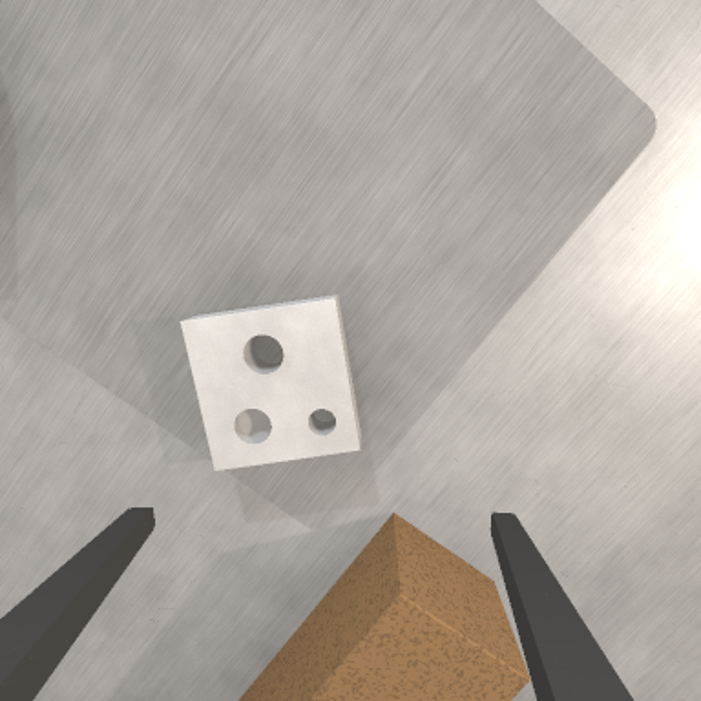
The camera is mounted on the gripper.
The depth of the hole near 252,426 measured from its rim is 1.0cm.
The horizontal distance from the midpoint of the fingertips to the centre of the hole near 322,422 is 3.1cm.
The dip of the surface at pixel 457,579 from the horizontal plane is 90 deg.
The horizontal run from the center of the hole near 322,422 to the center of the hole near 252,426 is 4.0cm.
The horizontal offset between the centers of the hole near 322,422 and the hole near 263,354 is 5.1cm.
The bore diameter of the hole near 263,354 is 2.2cm.
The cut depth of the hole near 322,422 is 2.3cm.
